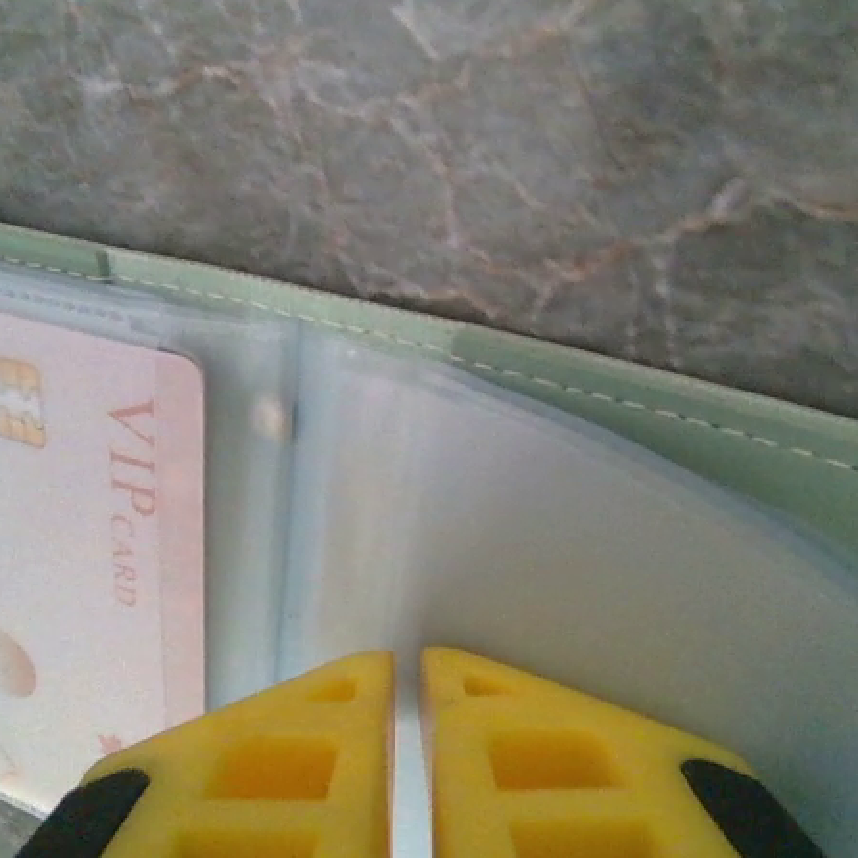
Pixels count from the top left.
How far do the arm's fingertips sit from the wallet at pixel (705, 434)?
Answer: 47 millimeters
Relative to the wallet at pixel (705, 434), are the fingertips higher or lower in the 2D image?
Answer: lower
